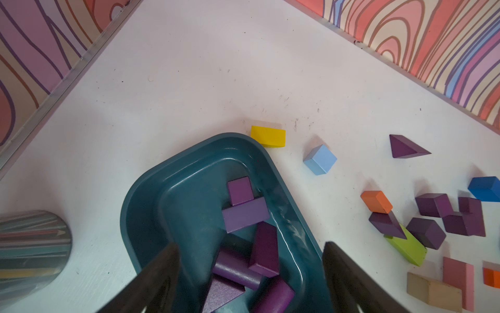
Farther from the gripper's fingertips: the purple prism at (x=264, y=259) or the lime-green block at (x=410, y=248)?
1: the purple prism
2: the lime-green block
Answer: 2
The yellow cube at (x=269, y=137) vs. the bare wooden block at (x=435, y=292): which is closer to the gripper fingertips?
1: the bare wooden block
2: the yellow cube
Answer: 2
